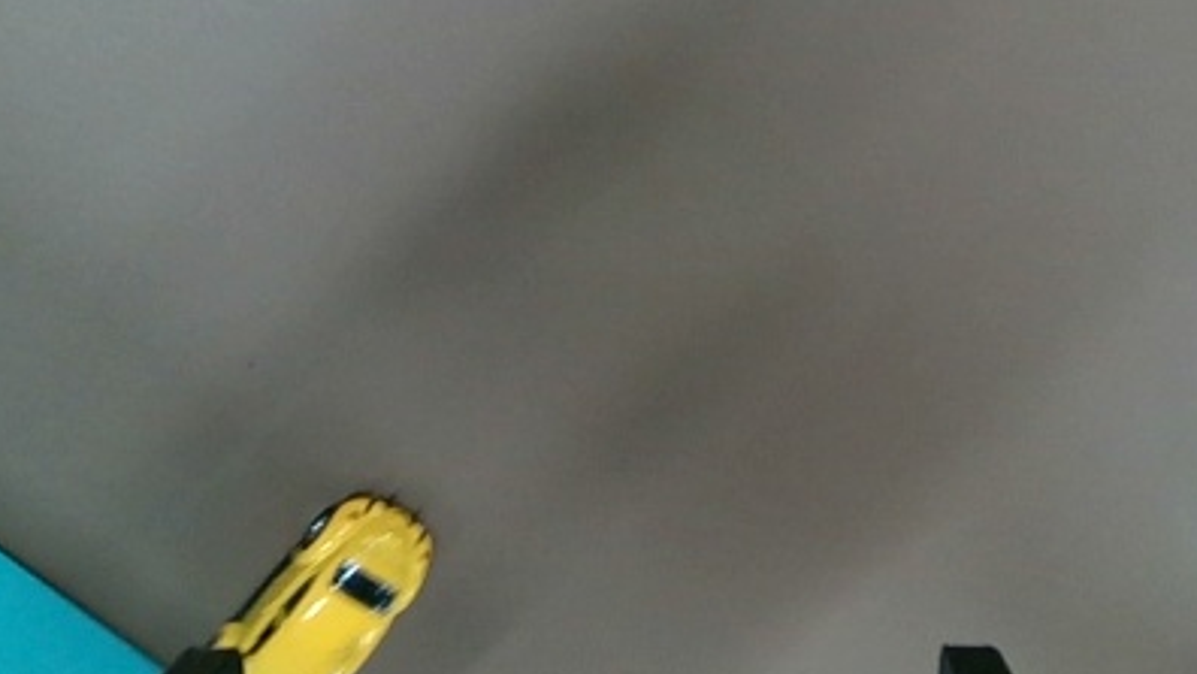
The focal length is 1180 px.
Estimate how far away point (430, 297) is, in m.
0.43
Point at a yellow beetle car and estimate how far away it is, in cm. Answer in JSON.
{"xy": [306, 633], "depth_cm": 42.8}
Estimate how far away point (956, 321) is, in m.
0.48
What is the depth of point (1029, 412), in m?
0.50
